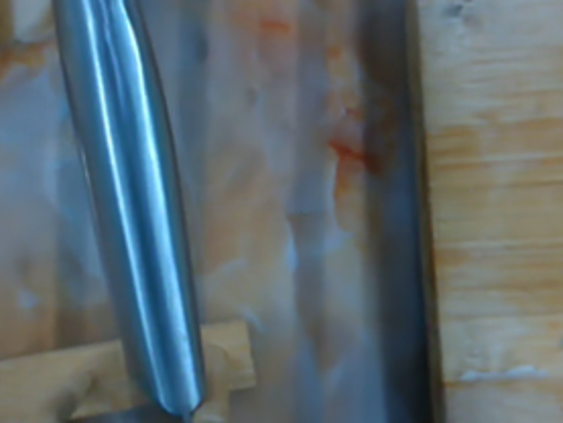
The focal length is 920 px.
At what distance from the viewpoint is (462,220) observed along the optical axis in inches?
11.54

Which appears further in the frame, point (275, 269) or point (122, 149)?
point (275, 269)

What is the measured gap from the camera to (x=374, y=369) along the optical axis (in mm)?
309

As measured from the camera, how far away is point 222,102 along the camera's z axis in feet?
1.008

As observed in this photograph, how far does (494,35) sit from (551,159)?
4.3 cm

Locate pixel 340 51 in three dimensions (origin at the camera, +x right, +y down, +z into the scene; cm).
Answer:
(2.0, -5.3, 30.9)

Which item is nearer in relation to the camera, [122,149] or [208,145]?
[122,149]

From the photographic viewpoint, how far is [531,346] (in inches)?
11.55

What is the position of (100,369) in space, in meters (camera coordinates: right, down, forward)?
(-0.058, 0.051, 0.293)

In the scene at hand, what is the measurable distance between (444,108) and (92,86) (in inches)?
4.98

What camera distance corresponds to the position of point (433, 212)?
0.293 metres

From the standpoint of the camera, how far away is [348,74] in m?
0.310

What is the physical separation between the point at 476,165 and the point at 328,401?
0.091 meters

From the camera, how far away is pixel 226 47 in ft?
1.008

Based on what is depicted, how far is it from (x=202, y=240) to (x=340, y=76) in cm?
7.2

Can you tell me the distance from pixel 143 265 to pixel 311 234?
0.107 m

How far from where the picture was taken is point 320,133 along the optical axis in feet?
1.014

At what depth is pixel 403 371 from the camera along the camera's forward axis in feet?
1.017

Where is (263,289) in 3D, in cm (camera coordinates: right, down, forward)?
(-0.6, 2.6, 30.8)

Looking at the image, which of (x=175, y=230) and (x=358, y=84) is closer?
(x=175, y=230)

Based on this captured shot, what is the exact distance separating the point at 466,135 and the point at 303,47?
0.200 feet
